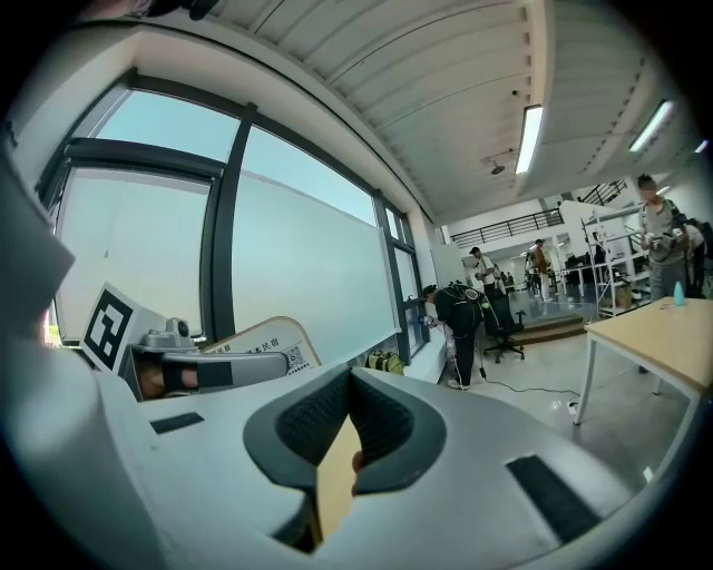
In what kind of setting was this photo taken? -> It was taken inside a large, bright indoor workspace with tall windows and several people at work.
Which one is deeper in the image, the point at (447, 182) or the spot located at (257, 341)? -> The point at (447, 182).
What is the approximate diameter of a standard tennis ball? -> A standard tennis ball is approximately 6.7 centimetres in diameter.
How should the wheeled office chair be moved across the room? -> Roll it gently, avoiding the cable.
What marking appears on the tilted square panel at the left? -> It bears a black-and-white blocky pattern resembling a fiducial marker.
